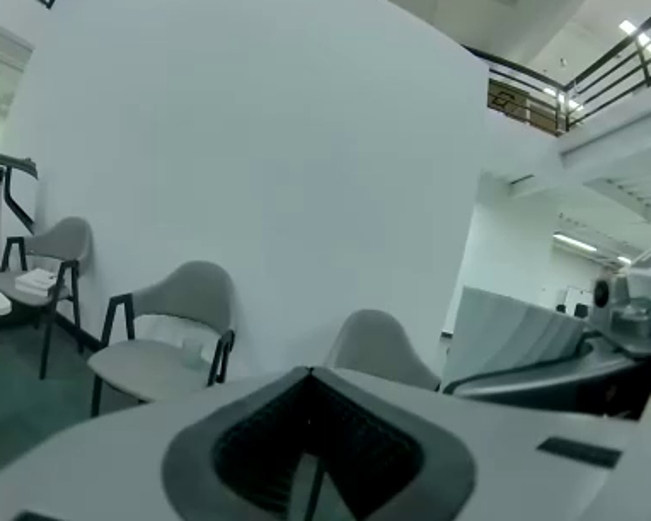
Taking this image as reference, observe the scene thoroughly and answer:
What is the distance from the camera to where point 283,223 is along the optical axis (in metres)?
1.04

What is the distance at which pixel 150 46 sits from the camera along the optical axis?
1043 millimetres

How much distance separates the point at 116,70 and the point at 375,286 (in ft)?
6.50

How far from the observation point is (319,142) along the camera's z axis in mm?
996

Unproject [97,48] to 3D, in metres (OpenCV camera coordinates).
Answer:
(-1.593, -1.493, 1.071)

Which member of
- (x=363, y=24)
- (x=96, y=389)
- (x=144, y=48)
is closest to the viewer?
(x=96, y=389)

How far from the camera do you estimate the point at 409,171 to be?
981 mm

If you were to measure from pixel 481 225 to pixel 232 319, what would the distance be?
3712 millimetres

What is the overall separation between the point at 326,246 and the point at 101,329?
1.39 metres

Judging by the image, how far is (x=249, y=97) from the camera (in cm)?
100.8

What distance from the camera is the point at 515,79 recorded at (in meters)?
2.39

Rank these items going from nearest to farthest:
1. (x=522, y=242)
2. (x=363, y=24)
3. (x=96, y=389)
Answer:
(x=96, y=389) → (x=363, y=24) → (x=522, y=242)

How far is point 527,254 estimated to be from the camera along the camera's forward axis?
11.130 ft

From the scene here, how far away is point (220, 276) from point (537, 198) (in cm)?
445.9

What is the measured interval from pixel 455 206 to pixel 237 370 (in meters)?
1.20

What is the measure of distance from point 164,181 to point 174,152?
15.2cm

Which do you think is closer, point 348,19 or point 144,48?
point 348,19

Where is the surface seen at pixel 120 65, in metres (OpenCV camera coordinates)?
(-1.275, -1.218, 1.066)

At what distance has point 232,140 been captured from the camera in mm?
1032

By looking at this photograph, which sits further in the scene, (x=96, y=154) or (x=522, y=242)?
(x=522, y=242)

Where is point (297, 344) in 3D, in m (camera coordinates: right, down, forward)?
(-0.118, 0.366, 1.086)

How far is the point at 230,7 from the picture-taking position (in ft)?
3.25
